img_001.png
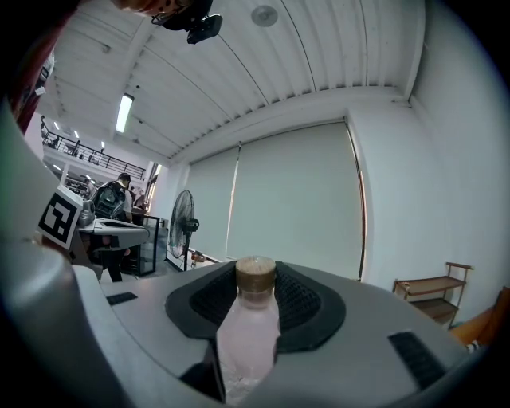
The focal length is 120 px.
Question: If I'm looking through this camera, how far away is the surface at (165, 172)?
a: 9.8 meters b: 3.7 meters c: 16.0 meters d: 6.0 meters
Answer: b: 3.7 meters

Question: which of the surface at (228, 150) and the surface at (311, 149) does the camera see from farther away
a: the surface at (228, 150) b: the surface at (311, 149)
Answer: a: the surface at (228, 150)

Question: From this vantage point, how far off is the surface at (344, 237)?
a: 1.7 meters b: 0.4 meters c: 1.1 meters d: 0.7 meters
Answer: c: 1.1 meters

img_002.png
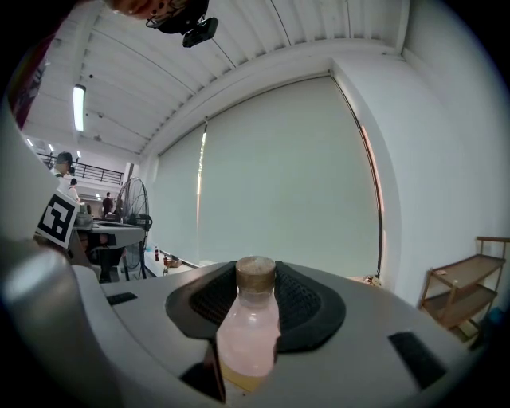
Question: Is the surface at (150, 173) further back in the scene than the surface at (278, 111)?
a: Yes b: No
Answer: a: Yes

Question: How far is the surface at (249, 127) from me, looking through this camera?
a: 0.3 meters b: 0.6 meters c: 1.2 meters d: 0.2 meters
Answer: c: 1.2 meters

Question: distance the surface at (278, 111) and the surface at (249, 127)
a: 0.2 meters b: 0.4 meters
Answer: b: 0.4 meters

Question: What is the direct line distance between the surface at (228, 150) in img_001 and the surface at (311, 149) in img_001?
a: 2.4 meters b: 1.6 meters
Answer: b: 1.6 meters

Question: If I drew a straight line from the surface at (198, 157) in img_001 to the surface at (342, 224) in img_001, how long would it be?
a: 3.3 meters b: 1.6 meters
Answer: a: 3.3 meters

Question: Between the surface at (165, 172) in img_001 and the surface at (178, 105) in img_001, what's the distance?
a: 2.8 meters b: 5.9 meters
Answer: a: 2.8 meters

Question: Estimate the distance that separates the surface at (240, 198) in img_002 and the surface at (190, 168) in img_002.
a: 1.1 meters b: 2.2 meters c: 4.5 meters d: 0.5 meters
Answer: a: 1.1 meters

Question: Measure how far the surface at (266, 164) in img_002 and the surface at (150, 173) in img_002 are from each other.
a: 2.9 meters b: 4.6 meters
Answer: a: 2.9 meters

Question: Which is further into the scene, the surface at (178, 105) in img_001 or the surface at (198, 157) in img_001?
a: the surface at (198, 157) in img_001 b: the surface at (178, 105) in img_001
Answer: a: the surface at (198, 157) in img_001

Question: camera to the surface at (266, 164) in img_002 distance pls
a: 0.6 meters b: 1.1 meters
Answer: b: 1.1 meters

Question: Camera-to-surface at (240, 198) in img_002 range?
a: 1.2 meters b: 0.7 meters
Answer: a: 1.2 meters

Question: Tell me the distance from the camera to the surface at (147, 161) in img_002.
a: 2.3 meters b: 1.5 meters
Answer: a: 2.3 meters

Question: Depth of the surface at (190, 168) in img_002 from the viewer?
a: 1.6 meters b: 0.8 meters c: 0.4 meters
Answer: a: 1.6 meters

